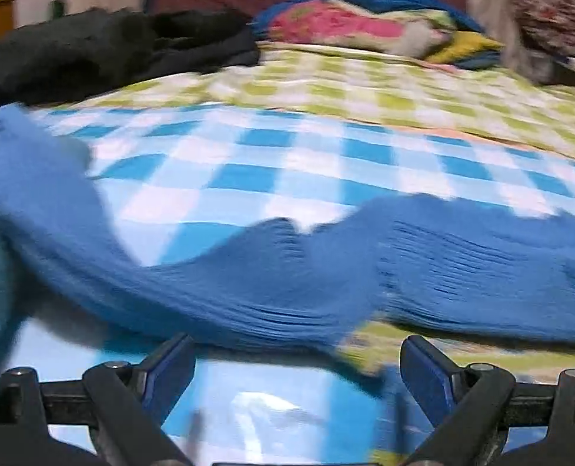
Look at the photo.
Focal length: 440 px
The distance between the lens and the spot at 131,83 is 72.0 cm.
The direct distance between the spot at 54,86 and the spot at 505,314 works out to 70.4 cm.
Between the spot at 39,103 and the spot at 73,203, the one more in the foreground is the spot at 73,203.
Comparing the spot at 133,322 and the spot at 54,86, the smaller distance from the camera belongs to the spot at 133,322.
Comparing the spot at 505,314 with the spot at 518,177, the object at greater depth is the spot at 518,177.
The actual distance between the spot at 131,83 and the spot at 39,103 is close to 17.3 cm.
